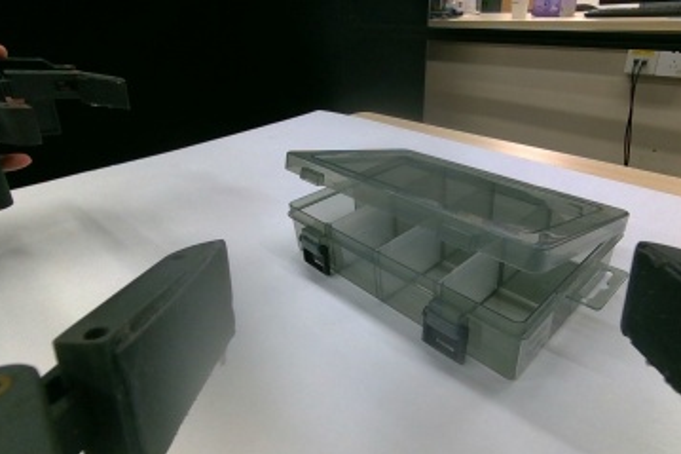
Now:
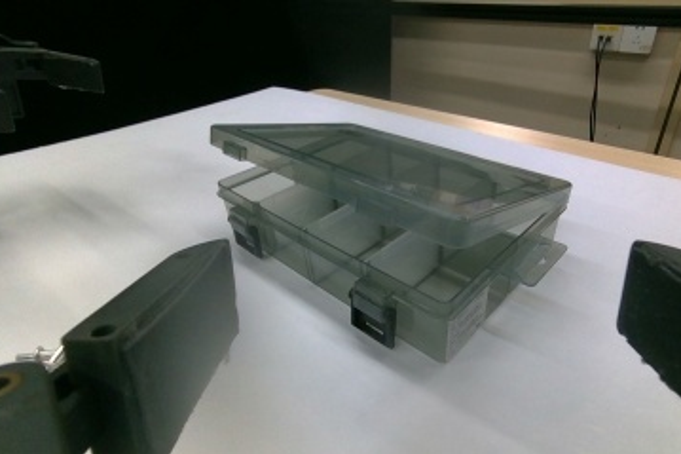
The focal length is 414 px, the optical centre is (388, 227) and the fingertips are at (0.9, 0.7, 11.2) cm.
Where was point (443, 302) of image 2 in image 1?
[517, 322]
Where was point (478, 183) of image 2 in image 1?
[535, 209]
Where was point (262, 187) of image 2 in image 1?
[329, 207]
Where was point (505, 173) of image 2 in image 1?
[561, 201]
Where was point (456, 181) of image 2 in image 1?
[512, 207]
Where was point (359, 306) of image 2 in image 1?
[432, 324]
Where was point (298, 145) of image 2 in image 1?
[361, 169]
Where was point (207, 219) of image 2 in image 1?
[270, 238]
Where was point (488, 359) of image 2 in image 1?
[554, 378]
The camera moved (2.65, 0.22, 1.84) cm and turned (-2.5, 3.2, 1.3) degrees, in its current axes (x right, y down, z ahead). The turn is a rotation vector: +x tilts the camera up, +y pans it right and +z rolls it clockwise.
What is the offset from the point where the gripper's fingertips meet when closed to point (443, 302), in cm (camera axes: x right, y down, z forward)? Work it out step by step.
Match in image 1: (517, 322)
Lens distortion: small
Without the rotation = (517, 322) rotated by (2.5, -3.2, -1.3) degrees = (493, 299)
Parallax in x = 493 - 443 = 50 px
Pixels from centre = 493 - 388 = 105 px
Depth = (focal length × move right - pixels from centre × move ahead) / parallax = (414 × 2.65 - 105 × 1.84) / 50 = (1097.1 - 193.2) / 50 = 903.9 / 50 = 18.1 cm
Right of the camera = (x - centre x) × depth / focal length = (443 - 388) × 18.1 / 414 = 2.4 cm
Down from the camera = (y - centre y) × depth / focal length = (302 - 227) × 18.1 / 414 = 3.3 cm
Offset = (right, down, depth) - fingertips = (2.4, 3.3, 18.1) - (0.9, 0.7, 11.2) = (1.5, 2.6, 6.9) cm
Between the fingers? no
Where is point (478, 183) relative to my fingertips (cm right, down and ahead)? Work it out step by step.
Match in image 1: (535, 209)
Lens distortion: small
Without the rotation = (535, 209) rotated by (2.5, -3.2, -1.3) degrees = (509, 188)
Parallax in x = 509 - 478 = 31 px
Pixels from centre = 509 - 388 = 121 px
Depth = (focal length × move right - pixels from centre × move ahead) / parallax = (414 × 2.65 - 121 × 1.84) / 31 = (1097.1 - 222.64) / 31 = 874.46 / 31 = 28.2 cm
Right of the camera = (x - centre x) × depth / focal length = (478 - 388) × 28.2 / 414 = 6.1 cm
Down from the camera = (y - centre y) × depth / focal length = (183 - 227) × 28.2 / 414 = -3.0 cm
Offset = (right, down, depth) - fingertips = (6.1, -3.0, 28.2) - (0.9, 0.7, 11.2) = (5.2, -3.7, 17.0) cm
Between the fingers? no
